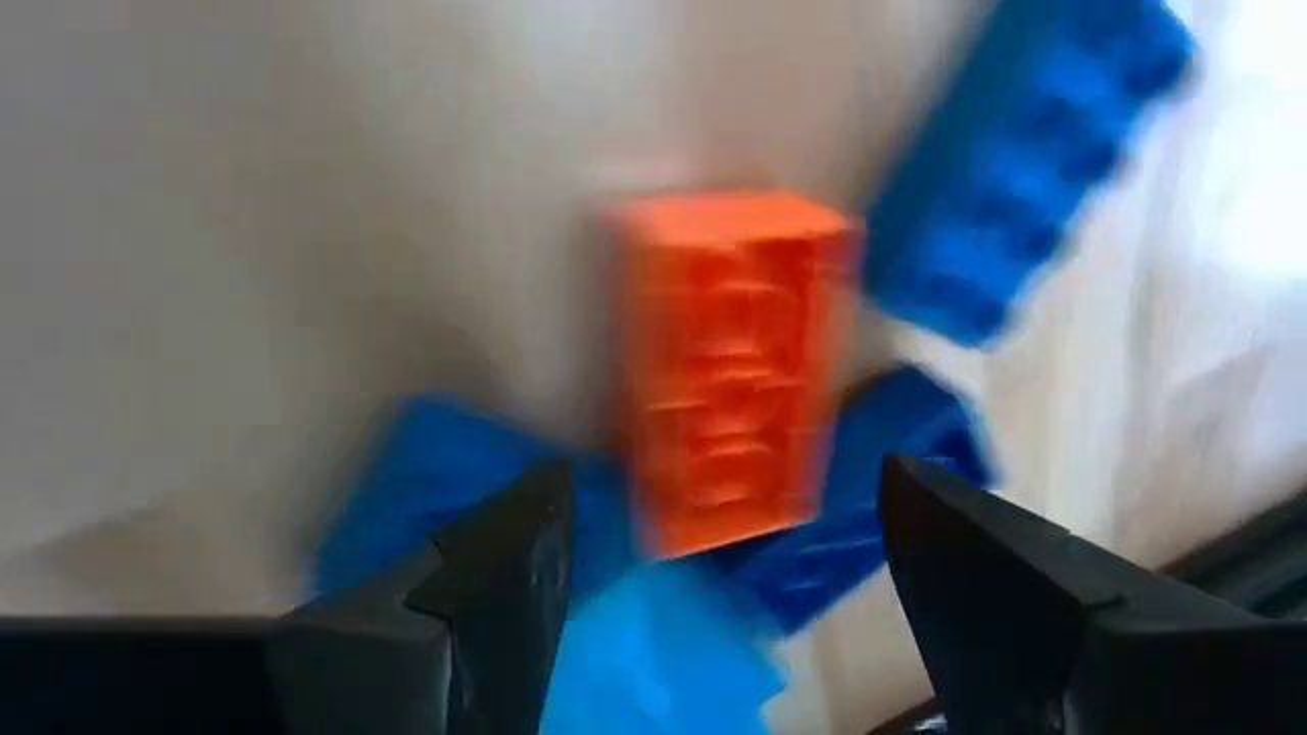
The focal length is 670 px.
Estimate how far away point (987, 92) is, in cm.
11.7
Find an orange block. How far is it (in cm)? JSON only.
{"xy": [728, 368], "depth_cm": 11.3}
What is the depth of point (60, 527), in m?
0.11
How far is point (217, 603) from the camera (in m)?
0.13
